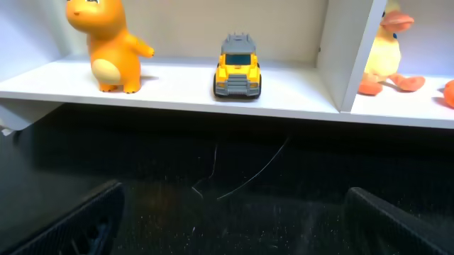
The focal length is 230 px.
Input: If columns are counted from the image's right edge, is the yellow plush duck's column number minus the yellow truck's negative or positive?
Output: Negative.
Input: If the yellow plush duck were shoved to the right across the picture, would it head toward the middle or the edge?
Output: The edge.
